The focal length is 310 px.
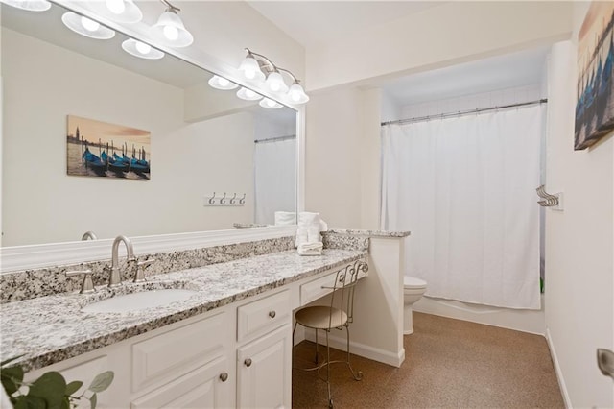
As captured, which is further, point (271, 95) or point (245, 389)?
point (271, 95)

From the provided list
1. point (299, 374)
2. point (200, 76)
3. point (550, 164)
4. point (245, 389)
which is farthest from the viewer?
point (550, 164)

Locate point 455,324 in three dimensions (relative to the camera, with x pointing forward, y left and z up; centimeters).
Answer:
(304, -143, -115)

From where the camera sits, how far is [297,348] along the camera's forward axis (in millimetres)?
2508

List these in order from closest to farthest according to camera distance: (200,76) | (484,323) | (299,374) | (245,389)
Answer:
(245,389) → (200,76) → (299,374) → (484,323)

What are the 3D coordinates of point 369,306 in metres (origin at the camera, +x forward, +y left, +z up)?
(2.33, -0.47, -0.76)

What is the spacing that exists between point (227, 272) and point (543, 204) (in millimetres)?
2303

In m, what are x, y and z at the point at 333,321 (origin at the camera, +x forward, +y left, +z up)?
(1.87, -0.16, -0.69)

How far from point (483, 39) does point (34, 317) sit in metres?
2.49

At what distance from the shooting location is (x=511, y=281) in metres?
2.88

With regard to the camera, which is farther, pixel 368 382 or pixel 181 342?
pixel 368 382

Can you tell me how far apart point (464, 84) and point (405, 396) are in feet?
10.0

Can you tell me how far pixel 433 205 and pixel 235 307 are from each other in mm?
2649

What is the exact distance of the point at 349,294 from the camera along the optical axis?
7.72 feet

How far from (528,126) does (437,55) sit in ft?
4.66

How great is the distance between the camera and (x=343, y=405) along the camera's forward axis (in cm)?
177

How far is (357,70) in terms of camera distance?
233 cm

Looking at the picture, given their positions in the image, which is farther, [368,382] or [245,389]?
[368,382]

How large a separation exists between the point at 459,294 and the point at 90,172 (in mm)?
3197

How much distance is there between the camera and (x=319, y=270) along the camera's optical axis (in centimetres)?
175

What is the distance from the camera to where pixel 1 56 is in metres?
1.09

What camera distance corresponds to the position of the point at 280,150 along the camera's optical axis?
249 cm

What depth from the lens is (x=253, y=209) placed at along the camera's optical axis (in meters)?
2.21
